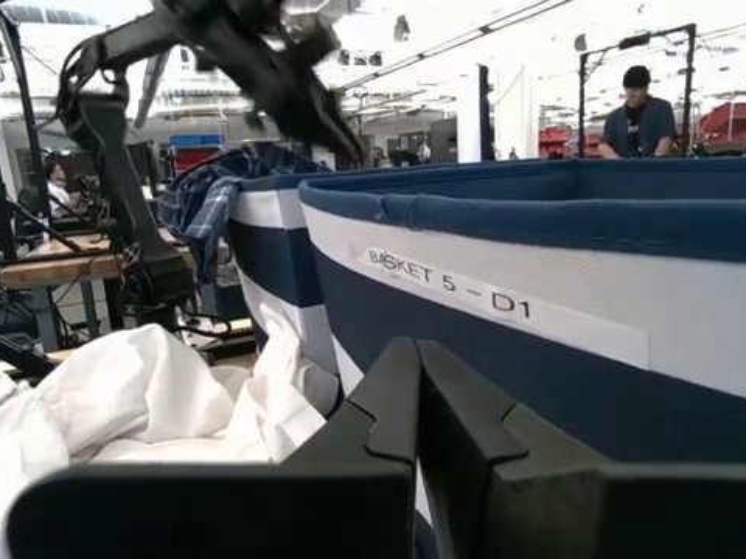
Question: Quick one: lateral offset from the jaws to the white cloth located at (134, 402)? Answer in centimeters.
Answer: Left: 20.1 centimeters.

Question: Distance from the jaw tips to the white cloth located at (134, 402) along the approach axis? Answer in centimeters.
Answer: 25.4 centimeters.

